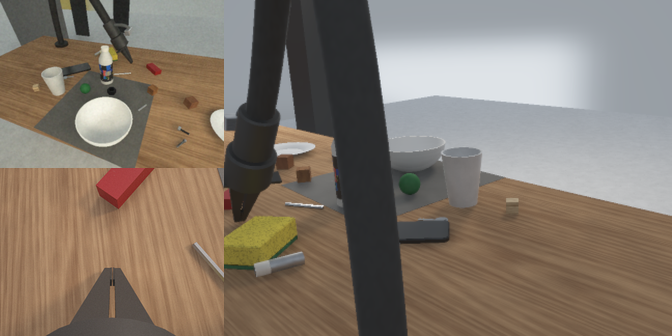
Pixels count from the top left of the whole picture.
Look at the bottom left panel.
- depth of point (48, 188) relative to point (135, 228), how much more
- 32 millimeters.
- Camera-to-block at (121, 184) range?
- 165 millimeters.
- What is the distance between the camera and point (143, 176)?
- 177 millimeters.
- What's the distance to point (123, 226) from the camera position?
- 176 millimeters.
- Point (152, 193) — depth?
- 181 millimeters.
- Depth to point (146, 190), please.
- 183 millimeters.
